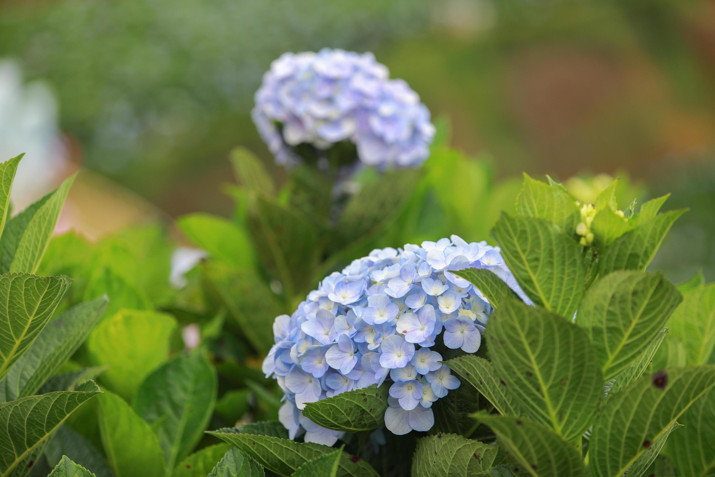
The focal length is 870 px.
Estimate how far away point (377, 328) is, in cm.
61.3
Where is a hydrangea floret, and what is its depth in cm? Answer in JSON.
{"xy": [382, 332], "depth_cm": 61.2}
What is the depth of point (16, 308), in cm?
62.4
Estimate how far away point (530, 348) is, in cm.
54.6
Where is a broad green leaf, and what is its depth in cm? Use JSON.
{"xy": [545, 367], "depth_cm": 55.2}
